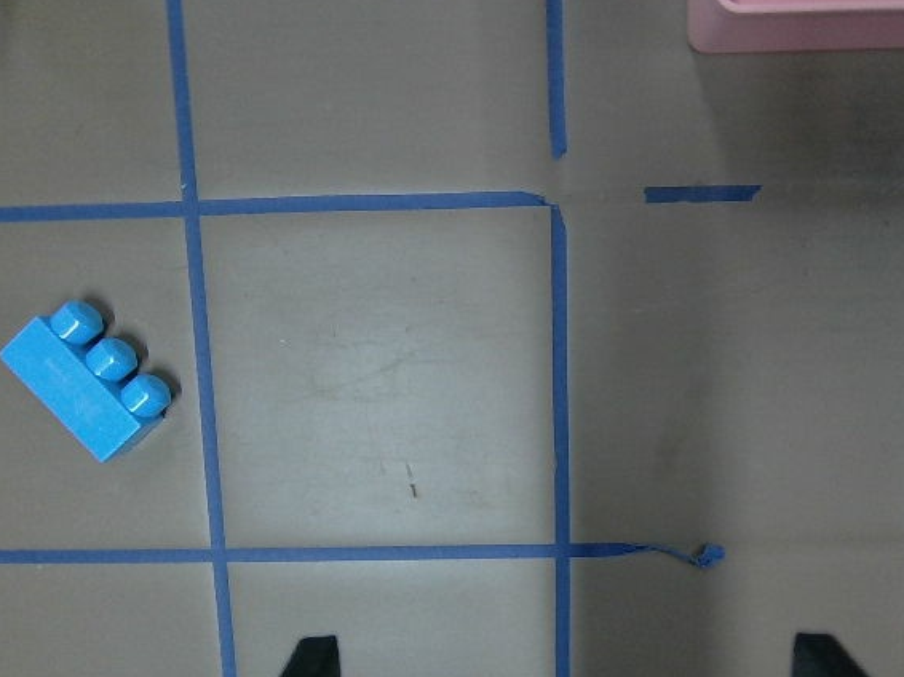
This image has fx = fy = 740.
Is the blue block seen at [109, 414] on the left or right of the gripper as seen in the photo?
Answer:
left
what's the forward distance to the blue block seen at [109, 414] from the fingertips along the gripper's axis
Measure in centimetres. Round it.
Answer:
~31 centimetres
